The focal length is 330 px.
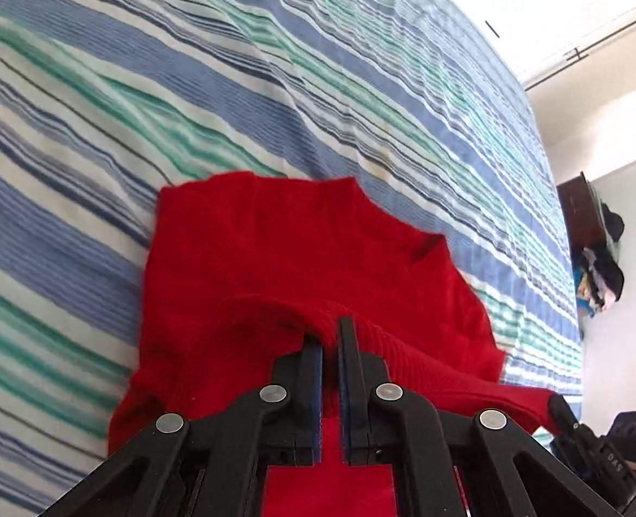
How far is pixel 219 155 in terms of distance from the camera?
249mm

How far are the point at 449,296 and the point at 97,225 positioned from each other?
34.4cm

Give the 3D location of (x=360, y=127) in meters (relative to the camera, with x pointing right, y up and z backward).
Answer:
(0.048, 0.148, -0.356)

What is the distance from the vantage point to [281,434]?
69 mm

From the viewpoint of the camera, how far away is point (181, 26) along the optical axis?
9.83 inches

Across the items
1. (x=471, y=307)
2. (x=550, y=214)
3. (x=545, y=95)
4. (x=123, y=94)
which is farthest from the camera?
(x=545, y=95)

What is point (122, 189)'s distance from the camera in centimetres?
19.6

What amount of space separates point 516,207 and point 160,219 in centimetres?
64.0

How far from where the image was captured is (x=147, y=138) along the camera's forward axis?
8.38 inches

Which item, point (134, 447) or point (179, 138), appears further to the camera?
point (179, 138)

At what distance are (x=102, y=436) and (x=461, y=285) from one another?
1.258 ft

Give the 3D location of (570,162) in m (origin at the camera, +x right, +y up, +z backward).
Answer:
(2.268, 0.831, -2.285)

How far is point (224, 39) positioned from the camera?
27.6 cm

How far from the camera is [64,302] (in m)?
0.16

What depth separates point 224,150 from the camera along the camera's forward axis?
0.25 metres

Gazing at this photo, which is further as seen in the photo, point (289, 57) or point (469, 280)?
point (469, 280)

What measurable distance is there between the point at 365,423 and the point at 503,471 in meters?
0.03
